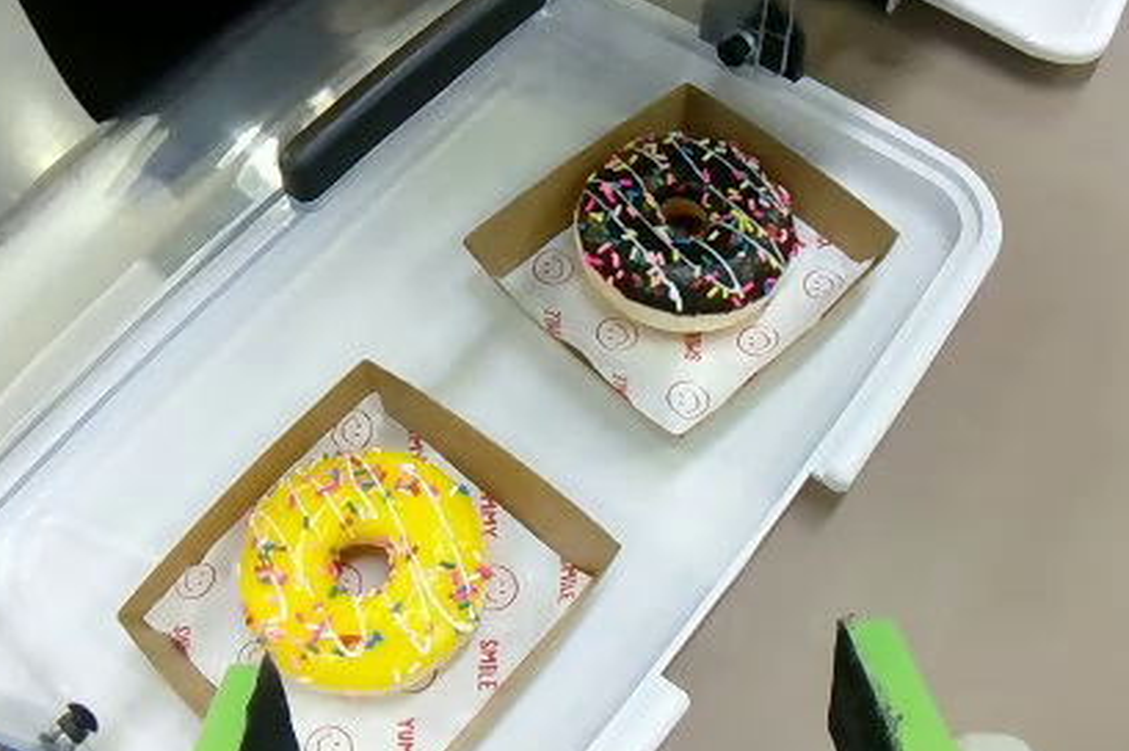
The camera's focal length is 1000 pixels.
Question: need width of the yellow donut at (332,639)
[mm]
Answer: ~90 mm

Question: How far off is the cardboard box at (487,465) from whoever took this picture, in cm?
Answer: ~38.1 cm

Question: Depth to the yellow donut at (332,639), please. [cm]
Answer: ~33.8 cm

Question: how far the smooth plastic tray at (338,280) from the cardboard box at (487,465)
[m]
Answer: ~0.130 m

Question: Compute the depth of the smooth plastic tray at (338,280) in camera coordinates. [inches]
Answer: ~18.0 in

